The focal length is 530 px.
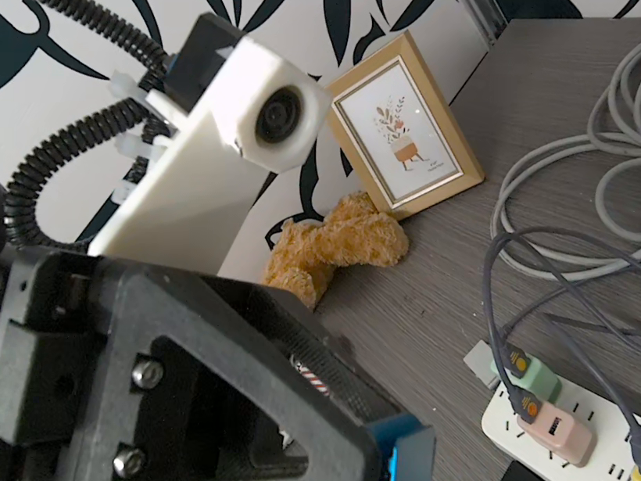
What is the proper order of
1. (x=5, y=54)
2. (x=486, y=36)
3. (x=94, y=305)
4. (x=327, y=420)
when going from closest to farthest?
(x=327, y=420)
(x=94, y=305)
(x=5, y=54)
(x=486, y=36)

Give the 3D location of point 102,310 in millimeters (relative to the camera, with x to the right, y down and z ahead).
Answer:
(-59, 18, 146)

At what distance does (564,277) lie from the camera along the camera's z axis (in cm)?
49.6

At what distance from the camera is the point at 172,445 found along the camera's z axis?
146mm

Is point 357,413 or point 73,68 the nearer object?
point 357,413

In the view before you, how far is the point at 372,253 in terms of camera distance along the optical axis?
653 millimetres

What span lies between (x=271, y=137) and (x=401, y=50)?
1.547ft

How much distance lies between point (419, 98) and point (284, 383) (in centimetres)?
53.6

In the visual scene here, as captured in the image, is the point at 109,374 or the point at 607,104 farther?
the point at 607,104

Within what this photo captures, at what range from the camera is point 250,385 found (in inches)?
5.05

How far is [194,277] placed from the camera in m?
0.151

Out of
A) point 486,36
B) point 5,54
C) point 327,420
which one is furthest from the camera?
point 486,36

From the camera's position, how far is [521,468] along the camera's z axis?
0.446 metres

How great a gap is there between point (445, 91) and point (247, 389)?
30.52 inches

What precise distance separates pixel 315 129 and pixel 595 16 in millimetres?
668

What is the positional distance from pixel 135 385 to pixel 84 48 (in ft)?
1.797

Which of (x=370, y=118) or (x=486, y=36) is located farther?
(x=486, y=36)

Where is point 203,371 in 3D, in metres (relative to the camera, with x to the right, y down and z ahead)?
(-0.033, 0.035, 0.152)

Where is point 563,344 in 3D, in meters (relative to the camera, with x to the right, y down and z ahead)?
(0.225, 0.089, 0.481)

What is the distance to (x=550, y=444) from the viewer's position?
0.389m

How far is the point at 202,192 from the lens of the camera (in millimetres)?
172

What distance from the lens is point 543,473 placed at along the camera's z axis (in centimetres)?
41.6

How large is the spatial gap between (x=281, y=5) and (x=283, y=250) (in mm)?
296
